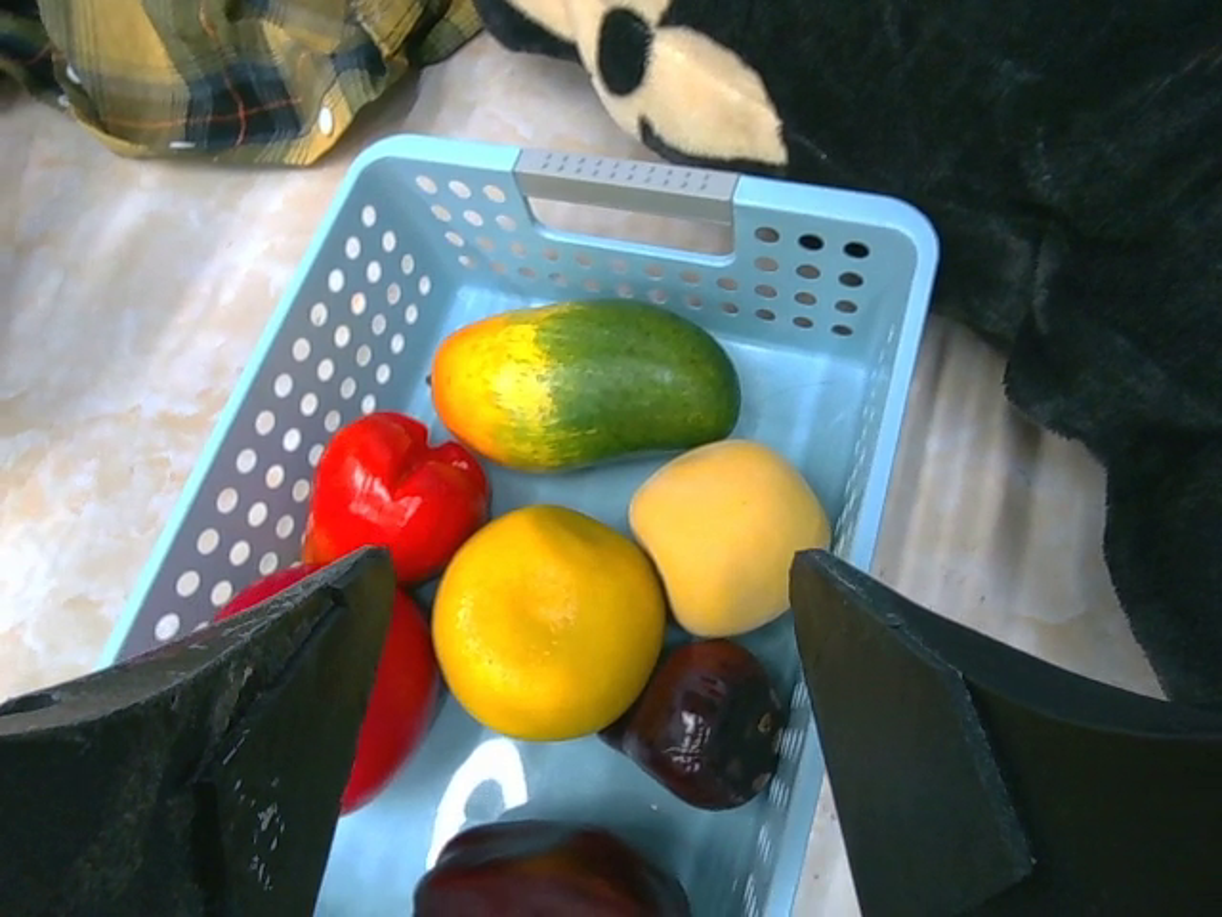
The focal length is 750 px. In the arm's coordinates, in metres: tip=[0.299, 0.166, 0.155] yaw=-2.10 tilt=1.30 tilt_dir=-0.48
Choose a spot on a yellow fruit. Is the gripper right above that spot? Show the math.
Yellow fruit: pixel (548, 610)
Spot straight below the gripper: (652, 649)
Gap right in the picture ≈ -0.029 m
Gap up in the picture ≈ 0.011 m
Picture right, in the arm's axes = (cos(yaw), sin(yaw)) = (cos(-2.10), sin(-2.10)) = (-0.505, -0.863)
Picture up, in the arm's axes = (-sin(yaw), cos(yaw)) = (0.863, -0.505)
Move = gap right × picture right + gap up × picture up = -0.029 × (-0.505, -0.863) + 0.011 × (0.863, -0.505) = (0.024, 0.019) m
Target = tip + move = (0.299, 0.166) + (0.024, 0.019) = (0.323, 0.185) m
Distance to move = √(0.024² + 0.019²) = 0.031 m
Lined up (within 0.02 m)? 0.031 ≥ 0.02, so no
